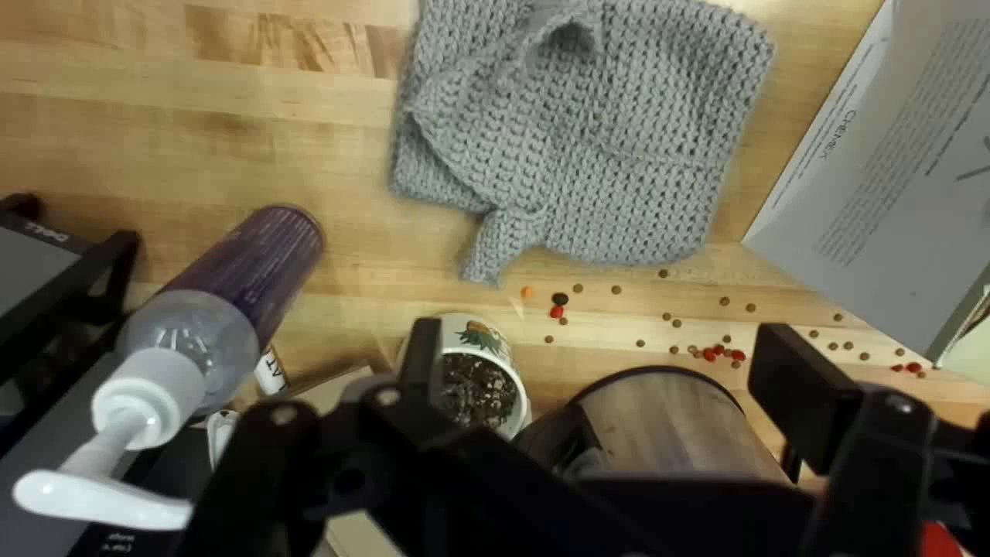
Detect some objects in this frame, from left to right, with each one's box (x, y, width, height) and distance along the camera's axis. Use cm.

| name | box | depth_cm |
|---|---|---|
| white marker | [254, 346, 34, 49] | 36.4 |
| gray knitted cloth | [392, 0, 381, 284] | 30.3 |
| white plant pot | [437, 313, 94, 126] | 33.0 |
| metal cylindrical container | [517, 367, 271, 115] | 34.9 |

